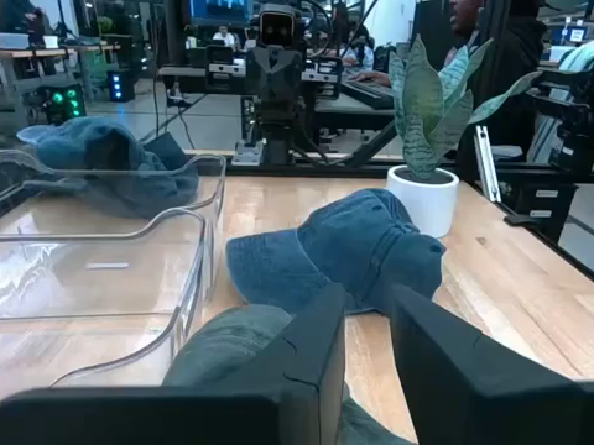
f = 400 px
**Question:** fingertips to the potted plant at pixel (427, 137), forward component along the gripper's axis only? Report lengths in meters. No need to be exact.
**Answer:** Something like 0.41 m.

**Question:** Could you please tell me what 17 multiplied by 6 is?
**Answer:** 17 multiplied by 6 is 102.

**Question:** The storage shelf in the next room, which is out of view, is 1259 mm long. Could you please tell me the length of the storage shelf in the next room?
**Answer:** 1259 mm

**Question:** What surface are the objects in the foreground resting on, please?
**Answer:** They are resting on a light wooden tabletop.

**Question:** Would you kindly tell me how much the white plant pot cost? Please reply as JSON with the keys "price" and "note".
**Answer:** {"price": null, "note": "The price can't be told from the photo."}

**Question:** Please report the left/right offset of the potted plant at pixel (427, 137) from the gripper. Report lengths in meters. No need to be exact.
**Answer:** Something like 0.12 m to the right.

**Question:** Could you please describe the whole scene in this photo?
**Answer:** Blue denim-like caps and a clear plastic container are on a light wooden table, with a leafy plant in a white pot towards the back. Dark gripper fingers reach in from the bottom edge, near a greenish-grey fabric item. Behind the table is a busy workspace with equipment, desks and people.

